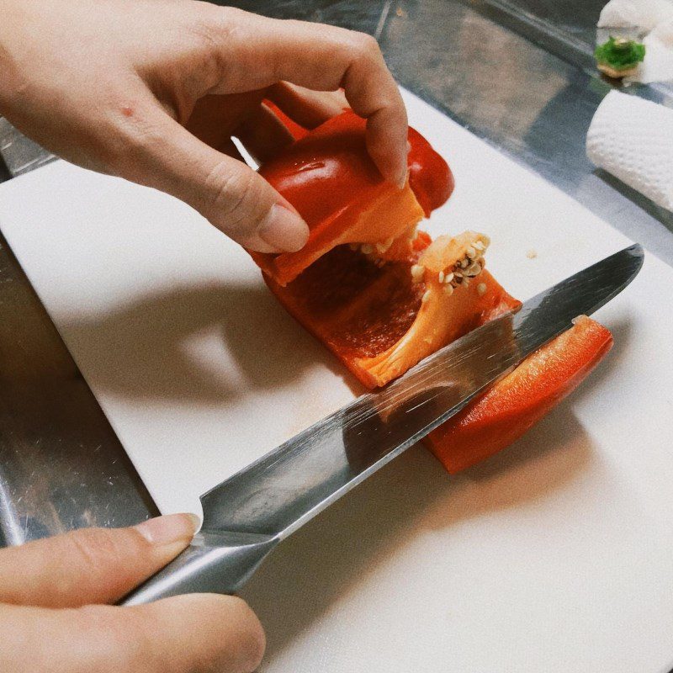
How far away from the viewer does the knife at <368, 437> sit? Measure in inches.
approximately 13.7 in

